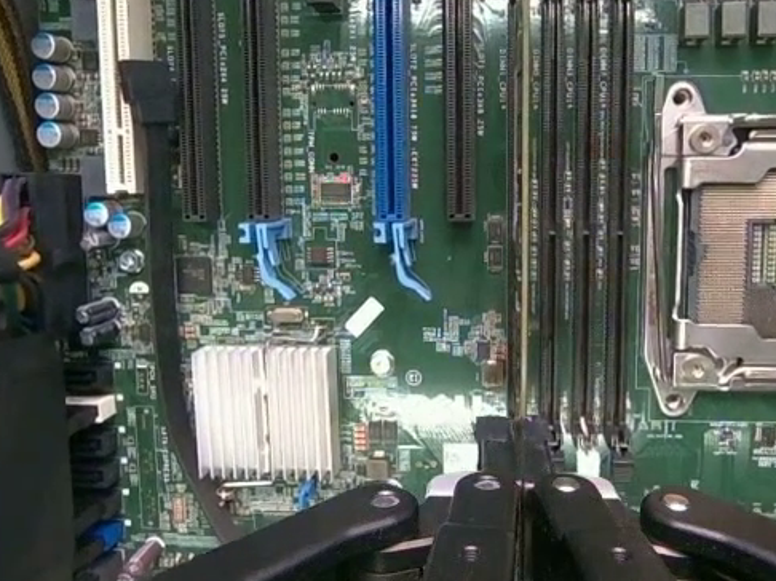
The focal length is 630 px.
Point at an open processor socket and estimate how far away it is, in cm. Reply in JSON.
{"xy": [773, 252], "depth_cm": 19.2}
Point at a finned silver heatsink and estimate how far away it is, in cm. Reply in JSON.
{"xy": [265, 407], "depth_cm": 20.1}
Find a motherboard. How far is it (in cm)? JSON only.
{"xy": [431, 332], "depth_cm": 20.3}
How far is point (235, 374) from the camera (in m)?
0.20
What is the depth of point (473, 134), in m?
0.19
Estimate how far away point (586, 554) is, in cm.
8.4
